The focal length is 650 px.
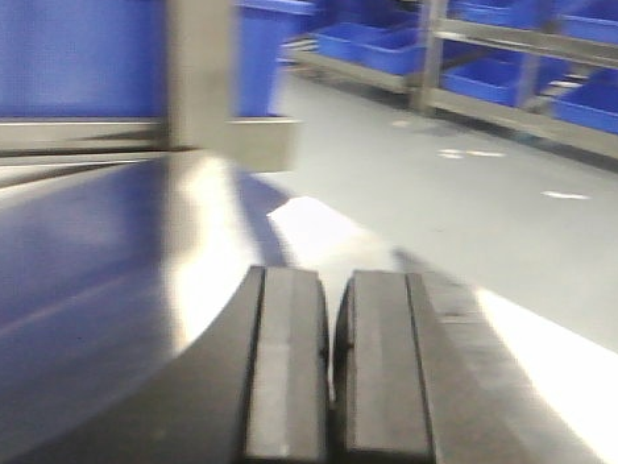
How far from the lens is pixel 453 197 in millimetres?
2150

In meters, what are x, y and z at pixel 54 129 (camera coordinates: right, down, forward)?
(-0.261, -0.105, 0.665)

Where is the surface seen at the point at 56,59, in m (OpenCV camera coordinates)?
(-0.259, -0.176, 0.657)

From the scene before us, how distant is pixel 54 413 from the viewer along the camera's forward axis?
324mm

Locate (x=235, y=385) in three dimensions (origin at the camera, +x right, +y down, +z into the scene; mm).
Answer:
(-9, 19, 83)

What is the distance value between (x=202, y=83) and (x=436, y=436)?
66.3cm

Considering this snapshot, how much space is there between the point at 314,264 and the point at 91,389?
18.2 centimetres

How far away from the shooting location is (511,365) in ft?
1.234

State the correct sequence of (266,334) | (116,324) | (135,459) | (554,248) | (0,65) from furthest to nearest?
(554,248) > (0,65) > (116,324) > (266,334) > (135,459)

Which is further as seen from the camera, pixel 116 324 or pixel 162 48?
pixel 162 48

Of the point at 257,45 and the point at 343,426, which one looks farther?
the point at 257,45

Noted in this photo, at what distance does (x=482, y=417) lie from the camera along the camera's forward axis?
0.080 m

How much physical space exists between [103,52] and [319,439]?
0.671 meters

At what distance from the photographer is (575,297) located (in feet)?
5.329

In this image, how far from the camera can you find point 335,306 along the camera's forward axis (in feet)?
1.395

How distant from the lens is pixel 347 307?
0.342ft

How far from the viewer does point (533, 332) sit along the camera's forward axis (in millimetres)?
409

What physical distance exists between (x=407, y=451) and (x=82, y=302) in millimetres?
371

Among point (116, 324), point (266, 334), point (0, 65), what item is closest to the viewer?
point (266, 334)

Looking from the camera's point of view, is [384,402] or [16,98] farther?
[16,98]

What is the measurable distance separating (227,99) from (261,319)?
65.6 cm

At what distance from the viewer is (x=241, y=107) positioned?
30.93 inches

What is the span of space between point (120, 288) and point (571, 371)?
27.8 centimetres
